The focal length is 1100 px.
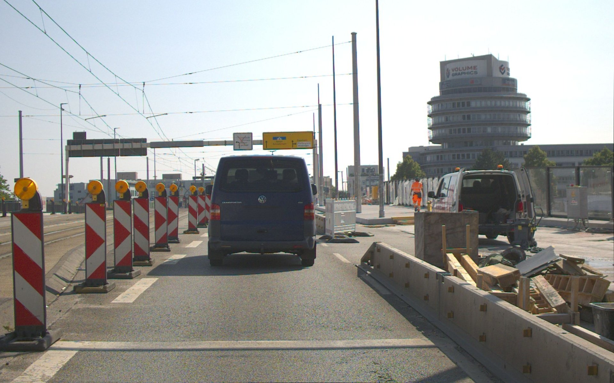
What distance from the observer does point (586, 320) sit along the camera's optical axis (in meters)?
11.6

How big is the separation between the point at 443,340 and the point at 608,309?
1578mm

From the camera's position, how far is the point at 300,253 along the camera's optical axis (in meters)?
18.3

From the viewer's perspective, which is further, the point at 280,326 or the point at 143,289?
the point at 143,289

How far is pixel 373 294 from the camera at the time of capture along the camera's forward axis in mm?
14381

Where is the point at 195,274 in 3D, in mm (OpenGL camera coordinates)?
(-1734, -1361, -17340)

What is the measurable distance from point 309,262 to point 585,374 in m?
14.0

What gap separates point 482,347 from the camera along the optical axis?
949 cm

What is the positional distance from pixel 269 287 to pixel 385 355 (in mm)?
5934

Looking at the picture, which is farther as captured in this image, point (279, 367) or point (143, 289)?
point (143, 289)

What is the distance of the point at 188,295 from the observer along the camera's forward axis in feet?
47.0

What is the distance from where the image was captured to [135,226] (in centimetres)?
1684

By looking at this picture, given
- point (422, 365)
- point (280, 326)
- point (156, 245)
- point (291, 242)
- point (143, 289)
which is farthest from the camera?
point (156, 245)

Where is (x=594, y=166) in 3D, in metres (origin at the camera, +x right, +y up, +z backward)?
(9.95, 0.71, -37.61)

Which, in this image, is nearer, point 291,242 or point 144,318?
point 144,318

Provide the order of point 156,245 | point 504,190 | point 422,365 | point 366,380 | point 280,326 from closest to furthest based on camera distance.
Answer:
point 366,380, point 422,365, point 280,326, point 156,245, point 504,190

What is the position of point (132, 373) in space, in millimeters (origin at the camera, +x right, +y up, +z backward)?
(-1373, -1471, -8713)

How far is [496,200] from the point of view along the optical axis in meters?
30.4

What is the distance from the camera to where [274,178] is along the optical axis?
1811 cm

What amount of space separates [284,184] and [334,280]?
86.5 inches

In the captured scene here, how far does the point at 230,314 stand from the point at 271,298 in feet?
6.09

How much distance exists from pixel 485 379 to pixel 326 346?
2.20 m

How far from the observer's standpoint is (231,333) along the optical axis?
10.8 meters
